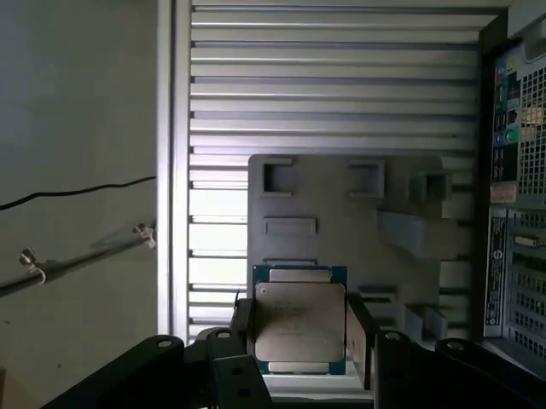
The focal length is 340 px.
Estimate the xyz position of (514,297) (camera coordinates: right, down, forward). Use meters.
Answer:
(0.251, 0.093, 0.347)

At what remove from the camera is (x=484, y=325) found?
0.37 m

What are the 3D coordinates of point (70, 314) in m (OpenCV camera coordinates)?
(-0.771, 0.403, 1.265)

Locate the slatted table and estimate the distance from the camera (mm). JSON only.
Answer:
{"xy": [180, 170], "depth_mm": 386}

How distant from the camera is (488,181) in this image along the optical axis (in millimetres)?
362

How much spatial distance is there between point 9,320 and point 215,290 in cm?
133.1

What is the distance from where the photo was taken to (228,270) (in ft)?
1.28

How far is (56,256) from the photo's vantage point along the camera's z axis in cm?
125.4

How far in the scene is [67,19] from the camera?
1.22 m

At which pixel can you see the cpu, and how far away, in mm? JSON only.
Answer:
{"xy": [300, 327], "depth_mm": 158}

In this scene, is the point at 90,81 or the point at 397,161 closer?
the point at 397,161

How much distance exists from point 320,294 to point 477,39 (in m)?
0.37

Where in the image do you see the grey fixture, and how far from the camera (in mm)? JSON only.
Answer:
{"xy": [341, 214], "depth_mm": 378}

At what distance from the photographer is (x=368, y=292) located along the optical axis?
0.38m

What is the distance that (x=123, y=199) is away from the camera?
1242 millimetres

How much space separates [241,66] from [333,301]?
308 mm

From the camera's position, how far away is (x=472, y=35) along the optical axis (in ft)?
1.22

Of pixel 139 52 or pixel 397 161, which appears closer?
pixel 397 161

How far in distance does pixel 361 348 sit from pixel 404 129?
1.023 ft
